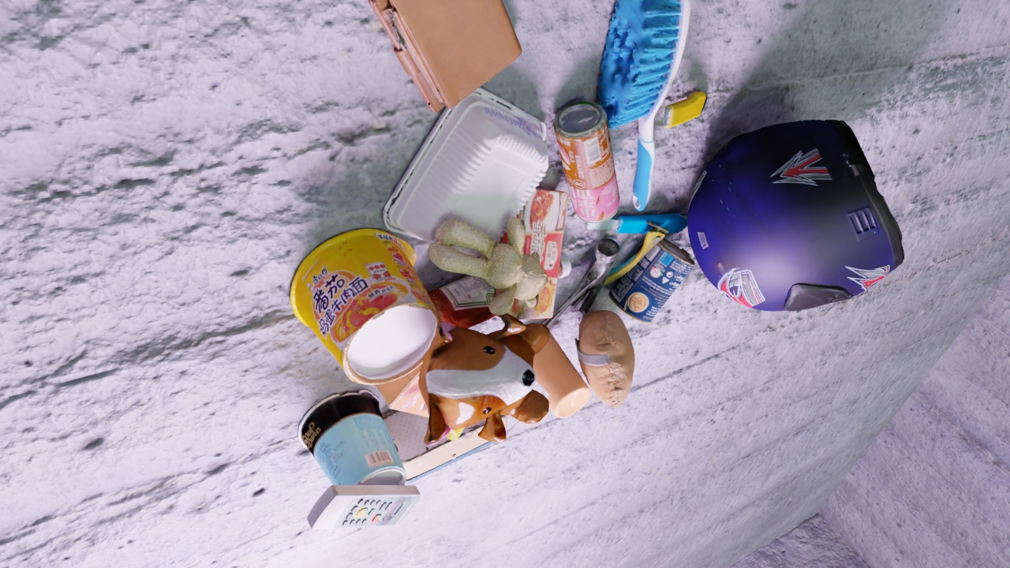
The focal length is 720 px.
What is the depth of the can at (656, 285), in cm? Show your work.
Opposite edges: (678, 246), (624, 312)
Real size parallel to the image plane ≈ 12.2 cm
Size in the image = √((678 − 624)² + (312 − 246)²) = 85 px
Distance = focal length × real size ÷ size in the image = 720 × 12.2 ÷ 85 = 103.3 cm
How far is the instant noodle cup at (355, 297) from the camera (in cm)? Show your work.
Opposite edges: (319, 244), (421, 359)
Real size parallel to the image plane ≈ 15.8 cm
Size in the image = √((421 − 319)² + (359 − 244)²) = 154 px
Distance = focal length × real size ÷ size in the image = 720 × 15.8 ÷ 154 = 73.9 cm
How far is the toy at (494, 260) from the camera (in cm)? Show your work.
Opposite edges: (429, 258), (539, 258)
Real size parallel to the image plane ≈ 11.4 cm
Size in the image = 539 − 429 = 110 px
Distance = focal length × real size ÷ size in the image = 720 × 11.4 ÷ 110 = 74.6 cm
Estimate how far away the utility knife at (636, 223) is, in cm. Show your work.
Opposite edges: (586, 225), (687, 223)
Real size parallel to the image plane ≈ 13.7 cm
Size in the image = √((687 − 586)² + (225 − 223)²) = 101 px
Distance = focal length × real size ÷ size in the image = 720 × 13.7 ÷ 101 = 97.7 cm
